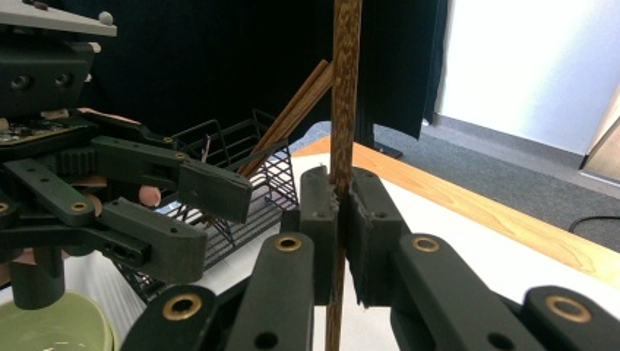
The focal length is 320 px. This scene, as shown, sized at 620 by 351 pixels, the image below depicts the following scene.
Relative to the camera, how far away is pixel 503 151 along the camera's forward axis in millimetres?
1629

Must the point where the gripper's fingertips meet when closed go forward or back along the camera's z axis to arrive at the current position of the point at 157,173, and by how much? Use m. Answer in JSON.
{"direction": "forward", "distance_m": 0.058}

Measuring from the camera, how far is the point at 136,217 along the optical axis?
0.374 feet

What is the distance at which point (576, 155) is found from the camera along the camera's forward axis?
4.676ft

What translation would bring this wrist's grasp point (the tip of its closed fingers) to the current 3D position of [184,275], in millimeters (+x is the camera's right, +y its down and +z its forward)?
(-55, 31, 5)

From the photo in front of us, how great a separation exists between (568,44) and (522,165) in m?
0.548

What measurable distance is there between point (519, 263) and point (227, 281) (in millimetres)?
321

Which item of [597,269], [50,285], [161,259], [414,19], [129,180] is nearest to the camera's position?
[161,259]

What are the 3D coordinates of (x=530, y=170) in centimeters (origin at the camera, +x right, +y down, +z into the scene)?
(105.1, -1.8, 149.9)

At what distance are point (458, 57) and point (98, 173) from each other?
185.9 centimetres

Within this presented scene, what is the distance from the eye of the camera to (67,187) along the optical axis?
0.121 meters

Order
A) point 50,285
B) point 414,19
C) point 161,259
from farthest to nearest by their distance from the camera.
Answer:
point 414,19
point 50,285
point 161,259

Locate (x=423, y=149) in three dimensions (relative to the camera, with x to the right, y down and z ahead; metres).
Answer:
(0.631, -0.135, 1.753)

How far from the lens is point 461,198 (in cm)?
46.0

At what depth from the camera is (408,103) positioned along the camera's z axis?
140.8 cm

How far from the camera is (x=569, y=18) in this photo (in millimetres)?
1254

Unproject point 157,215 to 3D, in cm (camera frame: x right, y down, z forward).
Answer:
(-5.6, 1.5, 11.7)

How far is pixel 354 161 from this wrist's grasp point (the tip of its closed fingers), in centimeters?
46.2

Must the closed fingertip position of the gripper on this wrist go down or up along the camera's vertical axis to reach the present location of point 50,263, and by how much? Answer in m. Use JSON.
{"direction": "down", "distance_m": 0.027}

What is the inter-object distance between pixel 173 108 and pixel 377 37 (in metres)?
0.885

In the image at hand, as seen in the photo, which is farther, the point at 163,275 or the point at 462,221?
the point at 462,221

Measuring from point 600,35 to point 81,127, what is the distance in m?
1.692

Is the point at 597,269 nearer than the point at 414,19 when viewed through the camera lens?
Yes

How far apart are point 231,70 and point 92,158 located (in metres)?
1.102

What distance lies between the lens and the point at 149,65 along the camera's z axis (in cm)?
100.6

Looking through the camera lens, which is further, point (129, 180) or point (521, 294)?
point (521, 294)

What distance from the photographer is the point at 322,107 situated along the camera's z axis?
1.556 meters
